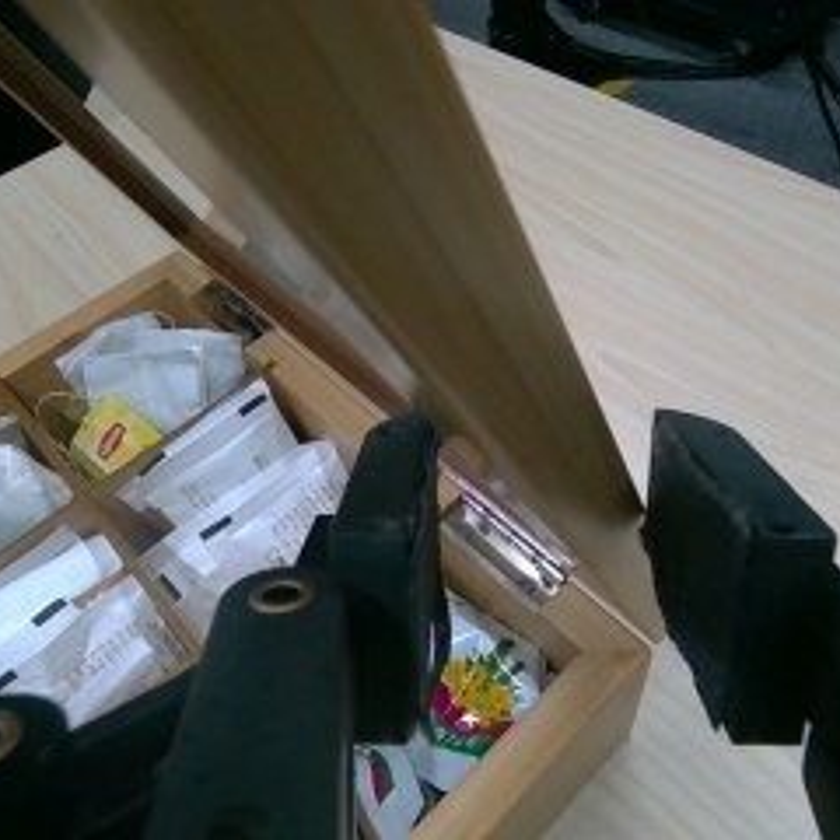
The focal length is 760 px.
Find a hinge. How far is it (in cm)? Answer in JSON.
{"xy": [526, 565], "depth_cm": 20.2}
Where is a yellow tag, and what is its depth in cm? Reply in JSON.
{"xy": [117, 435], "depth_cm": 25.6}
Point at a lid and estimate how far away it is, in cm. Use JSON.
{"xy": [295, 96], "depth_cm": 4.5}
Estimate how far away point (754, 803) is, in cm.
22.8
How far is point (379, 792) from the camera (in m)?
0.18
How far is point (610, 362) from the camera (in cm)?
33.9
